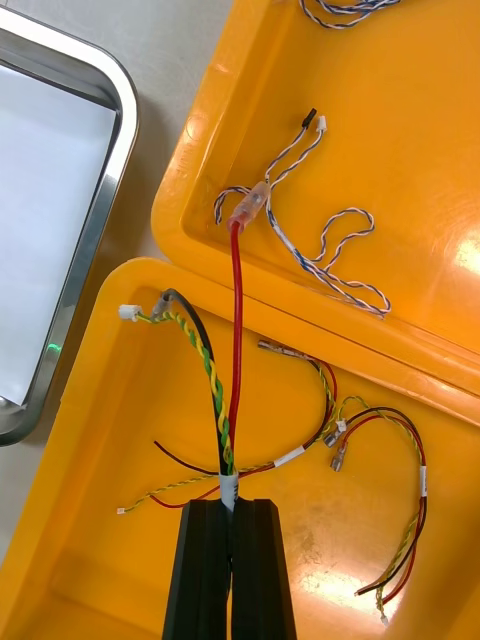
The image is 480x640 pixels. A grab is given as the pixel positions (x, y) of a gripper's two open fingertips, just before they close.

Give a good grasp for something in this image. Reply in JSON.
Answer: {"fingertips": [[317, 413], [353, 441]]}

